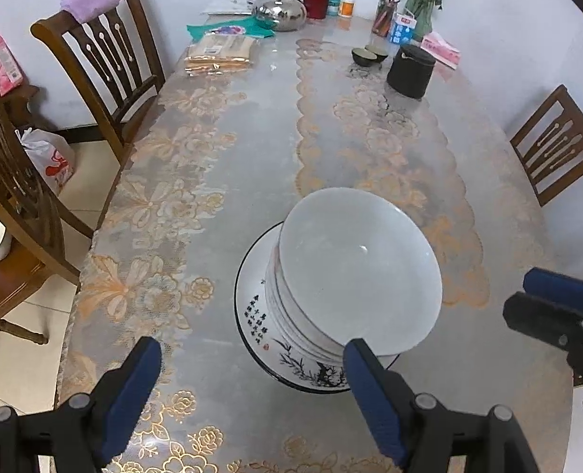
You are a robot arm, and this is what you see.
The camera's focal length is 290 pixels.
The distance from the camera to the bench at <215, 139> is 16.4 in.
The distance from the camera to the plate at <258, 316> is 10.7 in.
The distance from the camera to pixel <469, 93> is 26.2 in.
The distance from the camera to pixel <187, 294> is 11.8 in.
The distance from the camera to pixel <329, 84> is 21.0 in.
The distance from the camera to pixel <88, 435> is 2.0 in.
